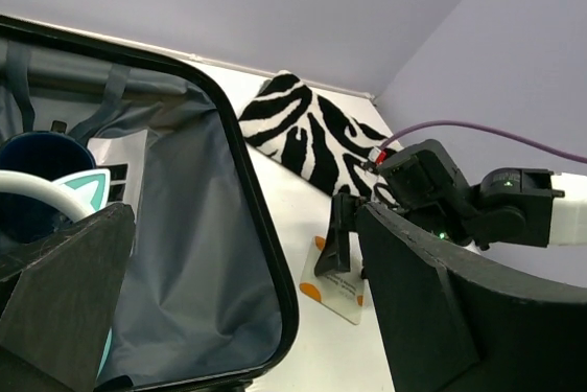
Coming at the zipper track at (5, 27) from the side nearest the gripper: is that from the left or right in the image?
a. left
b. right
b
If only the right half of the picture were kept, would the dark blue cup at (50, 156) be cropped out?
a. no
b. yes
b
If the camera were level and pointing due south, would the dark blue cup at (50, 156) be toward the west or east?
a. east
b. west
a
